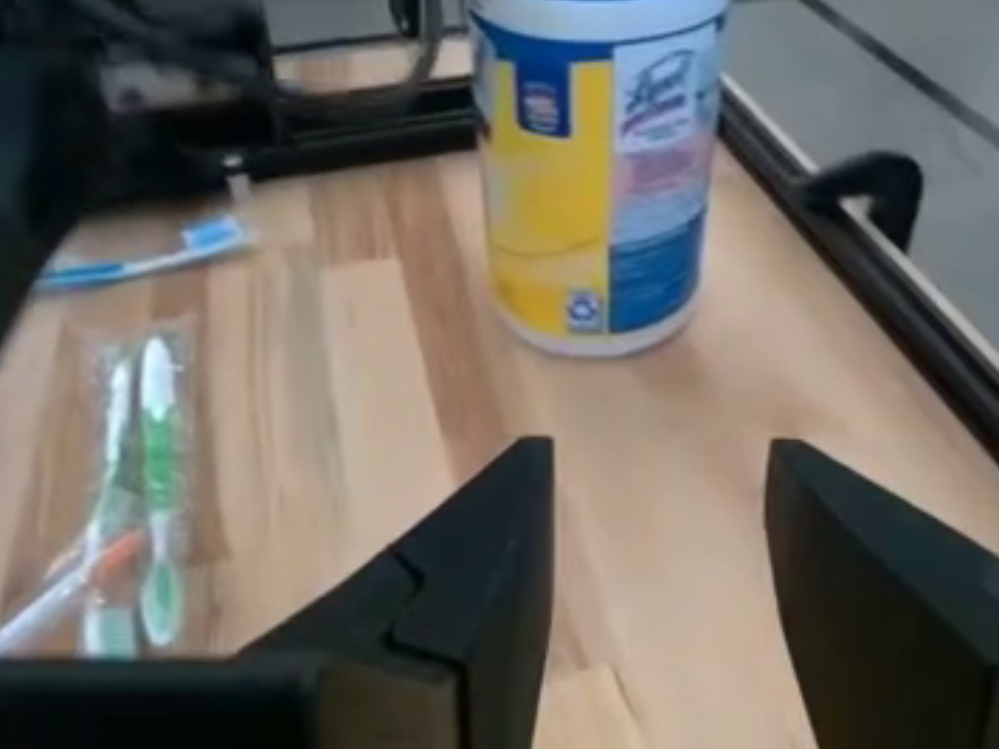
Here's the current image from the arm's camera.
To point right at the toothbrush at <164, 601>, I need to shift 6.4 inches to the left and 6.3 inches down.
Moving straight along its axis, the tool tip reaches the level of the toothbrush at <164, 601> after 7.1 inches.
